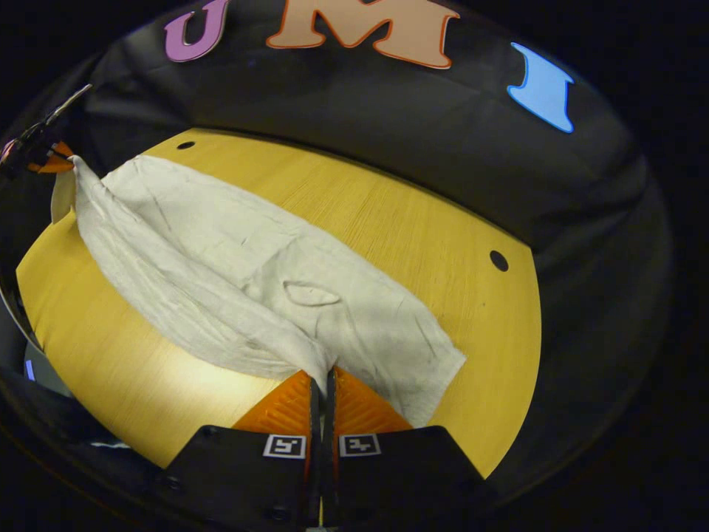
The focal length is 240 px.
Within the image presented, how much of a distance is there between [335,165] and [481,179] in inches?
13.50

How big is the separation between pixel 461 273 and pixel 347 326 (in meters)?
0.248

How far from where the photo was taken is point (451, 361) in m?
0.277

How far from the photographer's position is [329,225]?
1.274 feet

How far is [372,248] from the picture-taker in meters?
0.382

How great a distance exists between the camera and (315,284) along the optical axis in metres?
0.312

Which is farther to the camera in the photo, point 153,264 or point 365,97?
point 365,97

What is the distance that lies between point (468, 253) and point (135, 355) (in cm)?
59.1

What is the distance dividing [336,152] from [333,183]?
132mm

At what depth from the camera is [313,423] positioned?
3.08 inches

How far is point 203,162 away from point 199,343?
0.458 m

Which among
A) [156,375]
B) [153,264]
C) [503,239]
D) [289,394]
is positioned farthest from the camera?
[503,239]

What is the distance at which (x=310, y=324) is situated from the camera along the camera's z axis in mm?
277

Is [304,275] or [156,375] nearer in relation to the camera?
[156,375]

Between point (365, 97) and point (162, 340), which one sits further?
point (365, 97)

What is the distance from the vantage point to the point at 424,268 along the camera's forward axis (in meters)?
0.387

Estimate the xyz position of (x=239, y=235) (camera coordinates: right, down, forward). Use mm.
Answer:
(-171, -54, 326)

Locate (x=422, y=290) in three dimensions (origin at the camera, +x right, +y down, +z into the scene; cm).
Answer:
(10.5, 4.2, 35.7)

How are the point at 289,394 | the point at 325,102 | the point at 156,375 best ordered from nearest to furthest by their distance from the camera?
the point at 289,394 < the point at 156,375 < the point at 325,102

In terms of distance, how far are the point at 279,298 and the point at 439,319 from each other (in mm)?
231

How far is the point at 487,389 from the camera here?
27.4cm

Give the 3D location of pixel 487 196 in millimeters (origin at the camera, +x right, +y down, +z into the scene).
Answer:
(326, -187, 490)

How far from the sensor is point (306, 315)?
283mm
